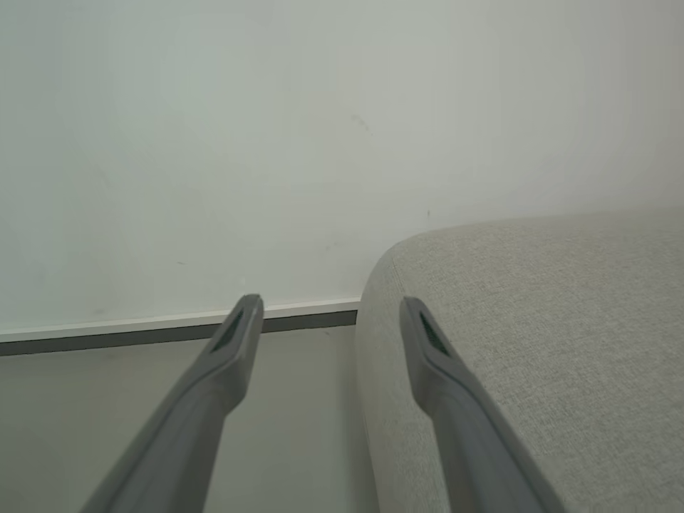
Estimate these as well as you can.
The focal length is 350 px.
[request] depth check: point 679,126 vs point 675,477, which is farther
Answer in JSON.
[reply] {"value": "point 679,126"}
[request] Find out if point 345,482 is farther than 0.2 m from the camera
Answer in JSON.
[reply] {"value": true}
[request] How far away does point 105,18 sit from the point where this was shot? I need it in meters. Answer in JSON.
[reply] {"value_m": 0.470}
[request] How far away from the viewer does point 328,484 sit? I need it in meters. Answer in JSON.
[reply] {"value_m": 0.477}
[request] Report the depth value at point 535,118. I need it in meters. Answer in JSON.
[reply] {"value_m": 0.599}
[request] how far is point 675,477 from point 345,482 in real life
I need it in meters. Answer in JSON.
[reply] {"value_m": 0.427}
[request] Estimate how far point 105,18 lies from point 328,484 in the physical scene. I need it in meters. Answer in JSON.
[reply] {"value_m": 0.722}
